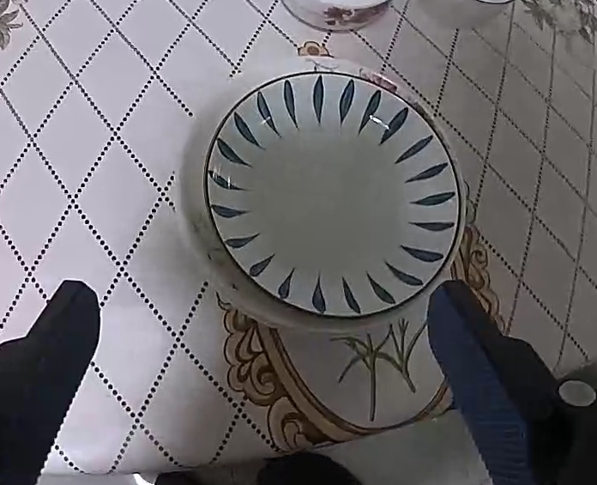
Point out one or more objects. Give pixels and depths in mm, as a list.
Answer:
- counter (52, 111): 379 mm
- blue-leaf plate (333, 199): 380 mm
- larger plate (191, 188): 334 mm

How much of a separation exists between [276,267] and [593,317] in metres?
0.290

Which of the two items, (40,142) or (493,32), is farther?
(493,32)

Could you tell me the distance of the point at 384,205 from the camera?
38.5 cm

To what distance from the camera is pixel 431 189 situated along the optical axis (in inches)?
15.13

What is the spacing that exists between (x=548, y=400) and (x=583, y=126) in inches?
19.20

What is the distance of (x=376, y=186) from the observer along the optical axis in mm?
388

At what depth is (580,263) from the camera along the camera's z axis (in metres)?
0.430

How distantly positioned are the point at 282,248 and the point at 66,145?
0.605 feet

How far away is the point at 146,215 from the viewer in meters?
0.371

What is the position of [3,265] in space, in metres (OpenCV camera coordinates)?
(-0.210, 0.024, 0.339)

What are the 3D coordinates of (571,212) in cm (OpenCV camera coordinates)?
(25.3, -1.8, 44.3)

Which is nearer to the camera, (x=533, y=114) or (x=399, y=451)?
(x=533, y=114)

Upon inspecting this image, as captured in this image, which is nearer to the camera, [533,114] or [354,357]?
[354,357]

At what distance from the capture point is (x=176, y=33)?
420mm

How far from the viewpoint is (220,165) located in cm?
35.1

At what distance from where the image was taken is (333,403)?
359 mm

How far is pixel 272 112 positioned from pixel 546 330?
0.942ft
